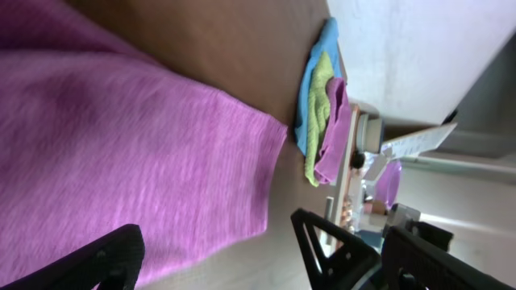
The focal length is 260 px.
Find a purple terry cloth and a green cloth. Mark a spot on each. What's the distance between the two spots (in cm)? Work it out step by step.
Purple terry cloth: at (332, 150), depth ≈ 56.7 cm
Green cloth: at (323, 71), depth ≈ 49.7 cm
Offset in the image plane ≈ 15.6 cm
Depth offset = 56.7 - 49.7 = 7.0 cm
Distance = √(offset in the image plane² + depth offset²) = √(15.6² + 7.0²) = 17.1 cm
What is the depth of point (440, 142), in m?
1.410
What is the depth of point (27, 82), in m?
0.114
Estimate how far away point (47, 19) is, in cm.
12.1
